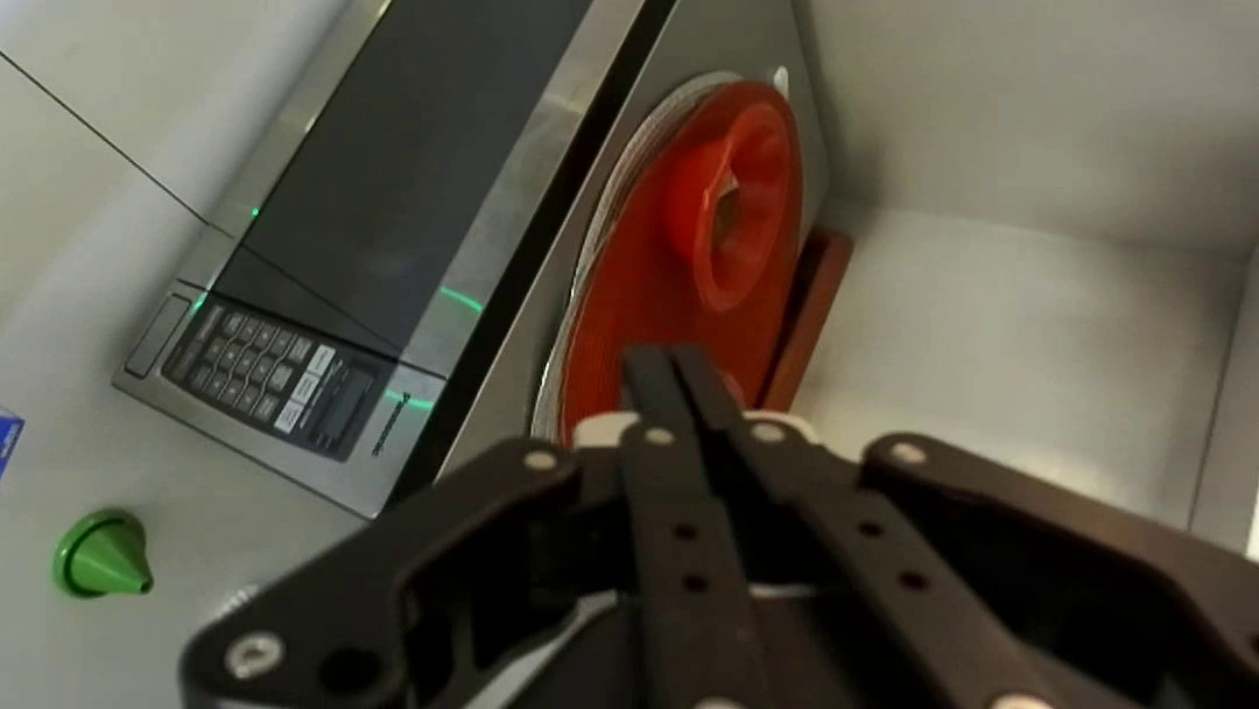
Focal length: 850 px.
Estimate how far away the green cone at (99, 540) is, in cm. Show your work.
Actual size ~ 6.2 cm
Edge pixels: (98, 512), (103, 594)
Apparent size = sqrt((103 - 98)**2 + (594 - 512)**2) = 82 px
Distance = focal length * actual size / apparent size = 850 * 6.2 / 82 = 64.3 cm
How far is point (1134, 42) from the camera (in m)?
0.687
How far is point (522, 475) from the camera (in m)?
0.116
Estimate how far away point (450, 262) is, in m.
0.532
